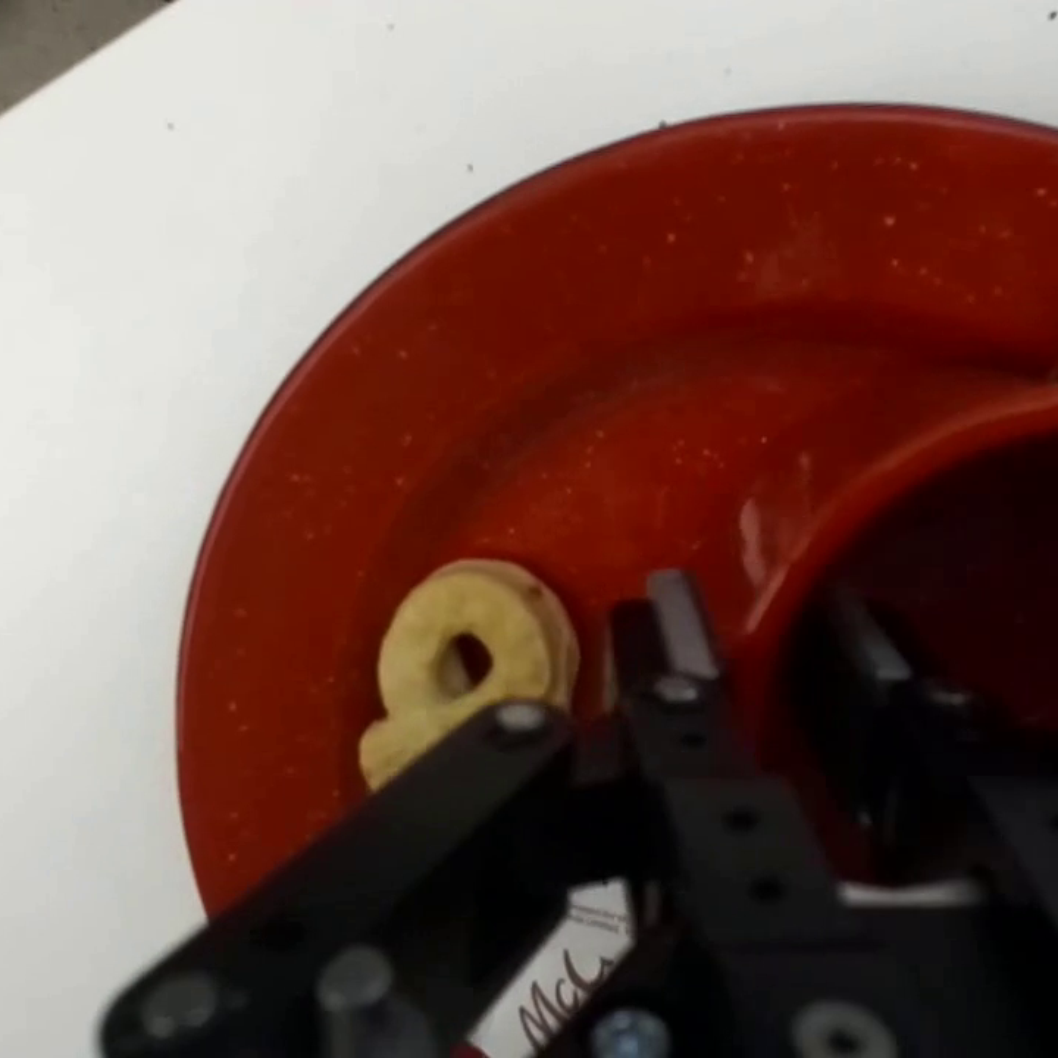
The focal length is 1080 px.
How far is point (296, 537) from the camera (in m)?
0.229
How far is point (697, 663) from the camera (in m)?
0.137
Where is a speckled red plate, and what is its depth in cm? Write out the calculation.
Location: (526, 409)
Edge pixels: (491, 200), (702, 522)
Apparent span = √((702 - 491)² + (522 - 200)²) = 385 px
True span ≈ 8.0 cm
Distance = focal length × true span / apparent span = 1080 × 8.0 / 385 = 22.4 cm
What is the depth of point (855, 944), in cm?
8.2
